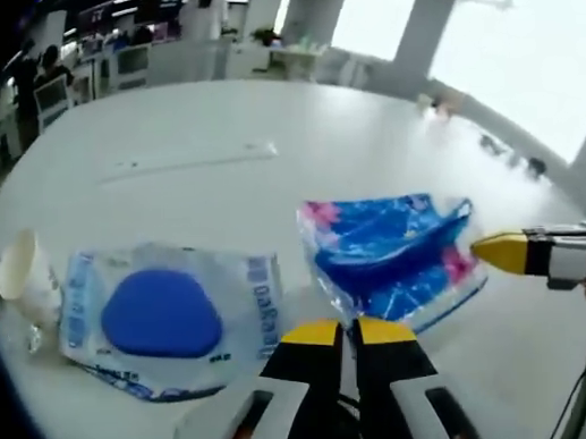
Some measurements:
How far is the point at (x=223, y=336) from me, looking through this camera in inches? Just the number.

6.4

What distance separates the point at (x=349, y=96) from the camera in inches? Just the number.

31.4

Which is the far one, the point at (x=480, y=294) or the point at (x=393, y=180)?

point at (x=393, y=180)

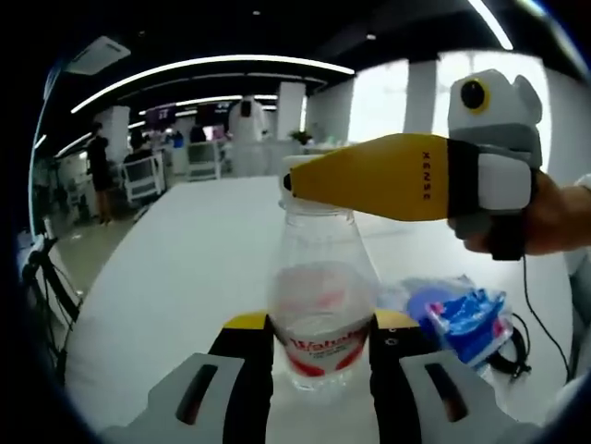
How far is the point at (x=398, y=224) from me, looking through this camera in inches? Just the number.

19.8

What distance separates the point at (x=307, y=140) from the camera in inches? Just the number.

122.9

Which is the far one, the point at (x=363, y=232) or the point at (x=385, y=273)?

point at (x=363, y=232)

